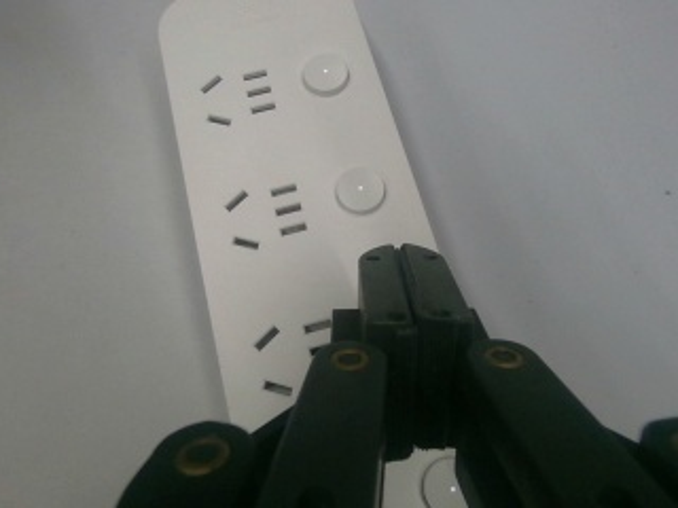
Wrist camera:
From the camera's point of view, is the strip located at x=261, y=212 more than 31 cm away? no
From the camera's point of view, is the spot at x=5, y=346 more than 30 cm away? no
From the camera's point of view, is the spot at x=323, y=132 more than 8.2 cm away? yes
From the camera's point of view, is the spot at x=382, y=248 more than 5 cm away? yes
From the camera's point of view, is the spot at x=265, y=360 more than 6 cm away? yes
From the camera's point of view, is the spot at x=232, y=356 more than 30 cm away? no
